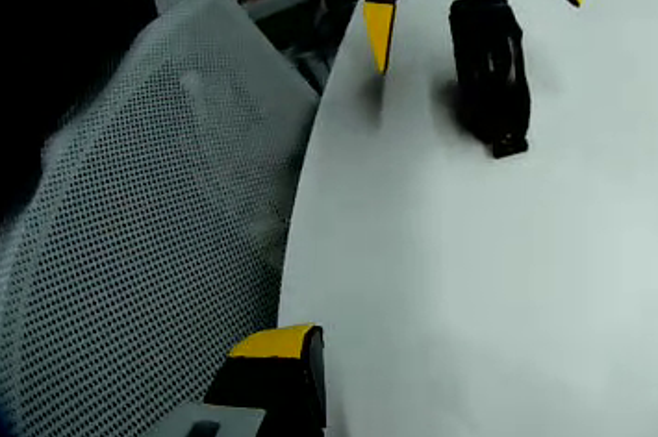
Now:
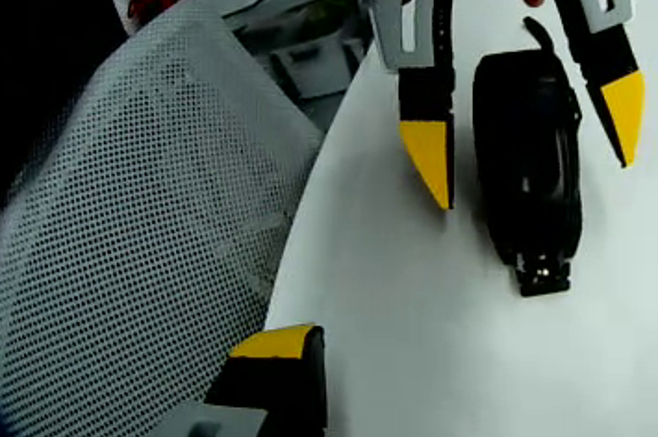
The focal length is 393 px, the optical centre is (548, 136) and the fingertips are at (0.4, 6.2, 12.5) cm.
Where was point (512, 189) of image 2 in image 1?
[480, 71]
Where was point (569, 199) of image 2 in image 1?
[520, 84]
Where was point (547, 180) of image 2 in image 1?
[505, 65]
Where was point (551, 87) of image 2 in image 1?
[501, 9]
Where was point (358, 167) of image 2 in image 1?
[347, 116]
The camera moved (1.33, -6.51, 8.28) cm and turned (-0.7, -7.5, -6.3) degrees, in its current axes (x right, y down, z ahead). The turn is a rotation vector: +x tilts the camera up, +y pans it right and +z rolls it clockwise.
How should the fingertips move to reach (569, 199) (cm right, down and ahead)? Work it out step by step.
Match in image 1: (520, 84)
Lens distortion: small
Without the rotation = (520, 84) rotated by (0.7, 7.5, 6.3) degrees = (578, 79)
Parallax in y = 79 − 199 = -120 px
Pixels from centre = 79 − 136 = -57 px
Depth = (focal length × move down − pixels from centre × move ahead) / parallax = (393 × (-6.51) − (-57) × 8.28) / (-120) = (-2558.43 − (-471.96)) / (-120) = -2086.47 / (-120) = 17.4 cm
Right of the camera = (x − centre x) × depth / focal length = (569 − 548) × 17.4 / 393 = 0.9 cm
Down from the camera = (y − centre y) × depth / focal length = (199 − 136) × 17.4 / 393 = 2.8 cm
From the fingertips = (right, down, depth) − fingertips = (0.9, 2.8, 17.4) − (0.4, 6.2, 12.5) = (0.5, -3.4, 4.9) cm
Between the fingers? no
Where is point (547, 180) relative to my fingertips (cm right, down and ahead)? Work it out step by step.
Match in image 1: (505, 65)
Lens distortion: small
Without the rotation = (505, 65) rotated by (0.7, 7.5, 6.3) degrees = (565, 59)
Parallax in y = 59 − 180 = -121 px
Pixels from centre = 59 − 136 = -77 px
Depth = (focal length × move down − pixels from centre × move ahead) / parallax = (393 × (-6.51) − (-77) × 8.28) / (-121) = (-2558.43 − (-637.56)) / (-121) = -1920.87 / (-121) = 15.9 cm
Right of the camera = (x − centre x) × depth / focal length = (547 − 548) × 15.9 / 393 = 0.0 cm
Down from the camera = (y − centre y) × depth / focal length = (180 − 136) × 15.9 / 393 = 1.8 cm
From the fingertips = (right, down, depth) − fingertips = (0.0, 1.8, 15.9) − (0.4, 6.2, 12.5) = (-0.4, -4.4, 3.4) cm
Between the fingers? no
